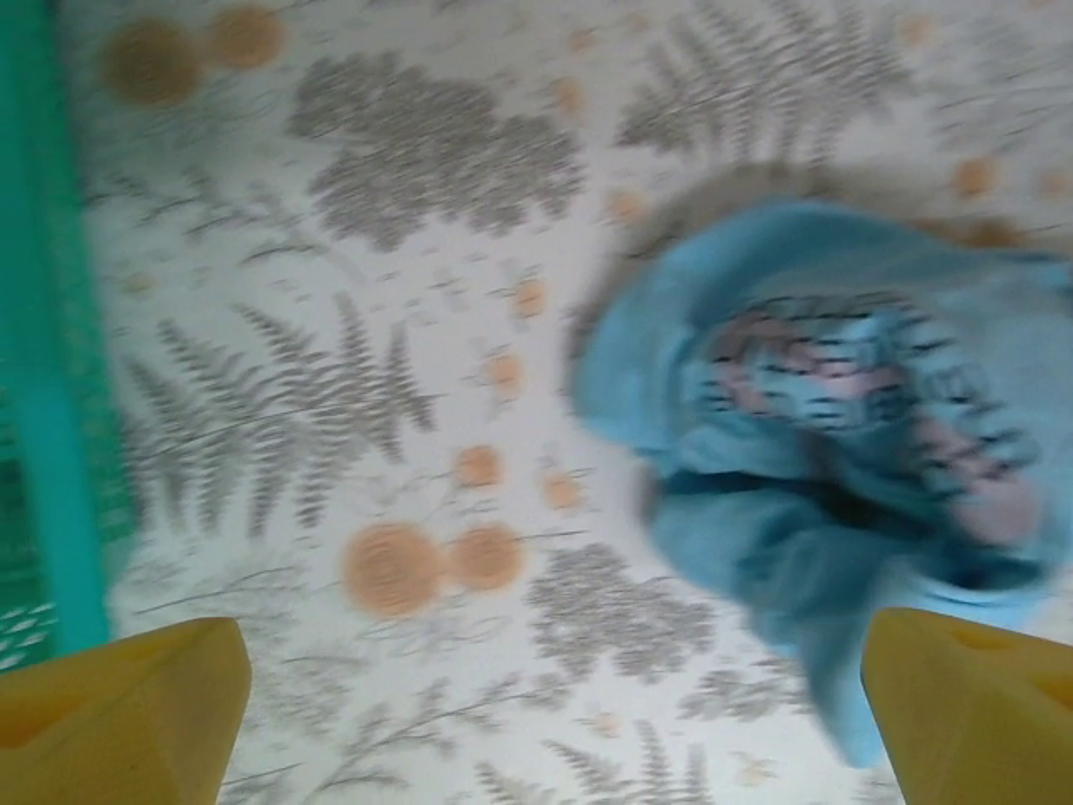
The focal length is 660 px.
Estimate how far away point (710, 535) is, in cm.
27.9
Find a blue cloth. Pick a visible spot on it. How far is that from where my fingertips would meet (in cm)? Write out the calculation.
Where the fingertips would meet: at (554, 642), depth ≈ 9.4 cm
Blue cloth: at (840, 384), depth ≈ 21.6 cm
Ahead = object depth - fingertip depth = 21.6 - 9.4 = 12.2 cm
Right of the fingertips ≈ 9.7 cm
Down from the fingertips ≈ -4.1 cm
Distance = √(ahead² + right² + down²) = √(12.2² + 9.7² + (-4.1)²) = 16.1 cm
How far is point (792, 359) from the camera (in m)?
0.22
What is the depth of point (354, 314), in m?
0.28
